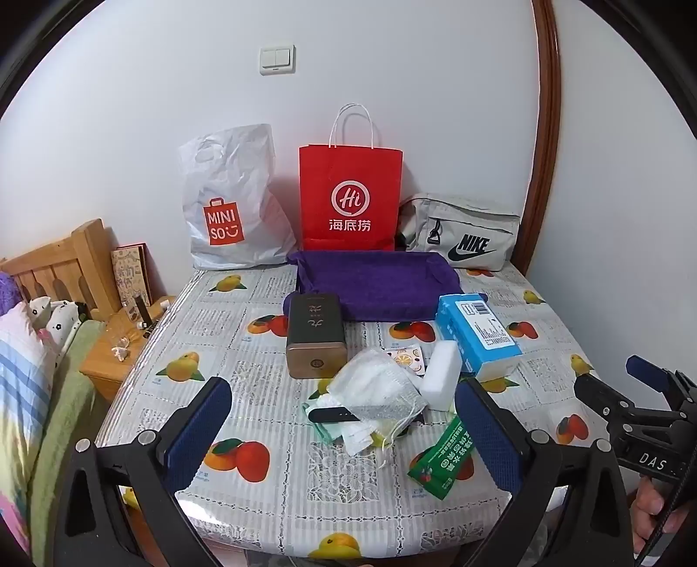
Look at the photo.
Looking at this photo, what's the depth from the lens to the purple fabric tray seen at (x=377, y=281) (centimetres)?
about 57.2 cm
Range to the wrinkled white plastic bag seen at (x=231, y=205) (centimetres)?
about 47.6 cm
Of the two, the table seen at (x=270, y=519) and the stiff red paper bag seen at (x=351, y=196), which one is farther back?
the stiff red paper bag
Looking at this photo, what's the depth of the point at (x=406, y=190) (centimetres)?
about 68.0 cm
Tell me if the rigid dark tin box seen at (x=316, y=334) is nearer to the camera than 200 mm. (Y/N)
N
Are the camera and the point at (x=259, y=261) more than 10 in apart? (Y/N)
Y
